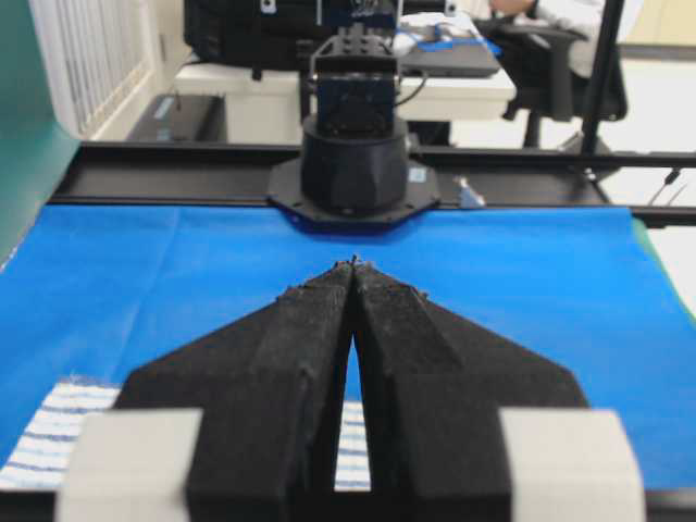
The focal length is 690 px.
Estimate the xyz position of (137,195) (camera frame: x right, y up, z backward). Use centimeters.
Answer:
(-25.3, 7.8, -88.0)

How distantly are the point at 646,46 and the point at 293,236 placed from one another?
13.094 ft

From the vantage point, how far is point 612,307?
2.143ft

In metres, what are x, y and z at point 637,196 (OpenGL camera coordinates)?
(0.390, 0.078, -0.893)

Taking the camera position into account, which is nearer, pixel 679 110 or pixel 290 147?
pixel 290 147

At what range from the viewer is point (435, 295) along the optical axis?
0.67 m

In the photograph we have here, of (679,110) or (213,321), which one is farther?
(679,110)

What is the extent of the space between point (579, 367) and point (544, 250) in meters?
0.19

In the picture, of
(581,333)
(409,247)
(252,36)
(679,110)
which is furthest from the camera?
(679,110)

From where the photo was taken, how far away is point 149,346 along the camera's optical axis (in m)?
0.61

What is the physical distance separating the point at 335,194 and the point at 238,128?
2.614 feet

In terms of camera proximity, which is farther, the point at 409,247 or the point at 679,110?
the point at 679,110

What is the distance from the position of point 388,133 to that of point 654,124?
2561 mm

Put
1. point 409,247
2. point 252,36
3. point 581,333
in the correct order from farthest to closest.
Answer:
point 252,36 > point 409,247 > point 581,333

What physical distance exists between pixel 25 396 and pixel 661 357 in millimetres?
530

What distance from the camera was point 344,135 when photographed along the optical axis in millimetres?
784

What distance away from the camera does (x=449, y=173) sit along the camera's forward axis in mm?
927

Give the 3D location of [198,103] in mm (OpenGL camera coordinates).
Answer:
(-331, 368, -1665)

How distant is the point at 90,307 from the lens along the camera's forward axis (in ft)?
2.16

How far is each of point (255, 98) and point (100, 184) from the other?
642 mm

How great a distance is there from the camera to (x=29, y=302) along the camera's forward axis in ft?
2.18

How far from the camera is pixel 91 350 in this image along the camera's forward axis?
601 mm

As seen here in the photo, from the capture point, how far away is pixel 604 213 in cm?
78.6
